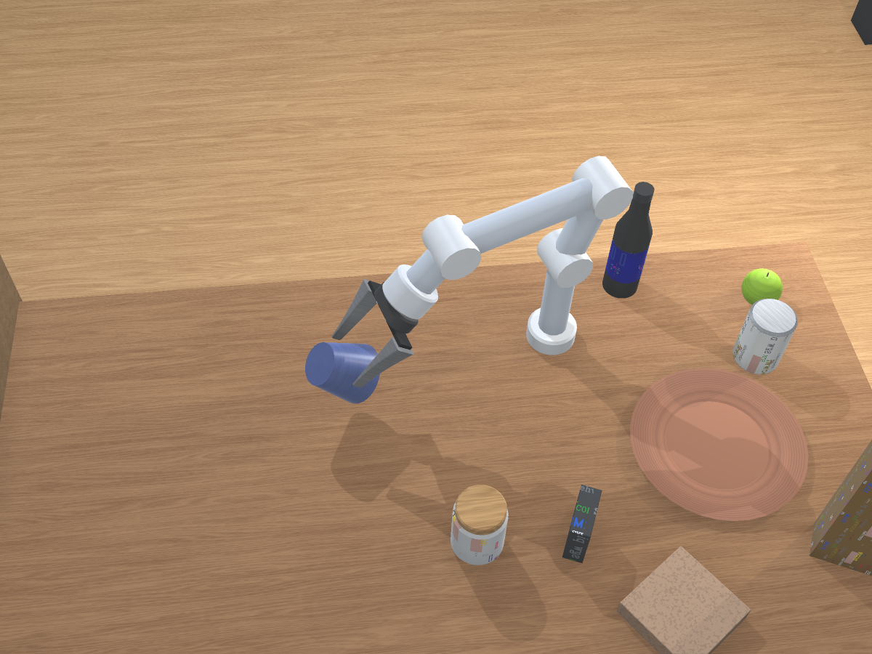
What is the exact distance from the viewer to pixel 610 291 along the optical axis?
174.7cm

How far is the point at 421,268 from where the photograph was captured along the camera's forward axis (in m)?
1.41

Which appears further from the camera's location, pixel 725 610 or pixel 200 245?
pixel 200 245

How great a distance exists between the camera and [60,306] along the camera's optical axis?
5.621ft

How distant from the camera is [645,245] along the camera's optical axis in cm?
165.3

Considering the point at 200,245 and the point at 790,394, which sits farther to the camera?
the point at 200,245

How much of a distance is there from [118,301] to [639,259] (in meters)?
0.86

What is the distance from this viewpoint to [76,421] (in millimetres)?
1580

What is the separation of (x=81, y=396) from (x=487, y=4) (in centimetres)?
219.1

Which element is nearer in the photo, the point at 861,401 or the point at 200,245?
the point at 861,401

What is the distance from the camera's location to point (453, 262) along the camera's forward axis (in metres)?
1.39

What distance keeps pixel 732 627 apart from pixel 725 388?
40.2cm

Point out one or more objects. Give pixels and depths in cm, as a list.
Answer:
- box (582, 524): 140.2 cm
- bottle (630, 245): 164.4 cm

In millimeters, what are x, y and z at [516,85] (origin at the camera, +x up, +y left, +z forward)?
(723, -240, 3095)

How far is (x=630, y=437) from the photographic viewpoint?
5.145 feet

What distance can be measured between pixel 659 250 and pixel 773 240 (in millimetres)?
311

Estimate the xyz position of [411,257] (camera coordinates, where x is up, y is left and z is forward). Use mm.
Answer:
(179, 63, 2675)

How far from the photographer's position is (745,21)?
330.9 centimetres
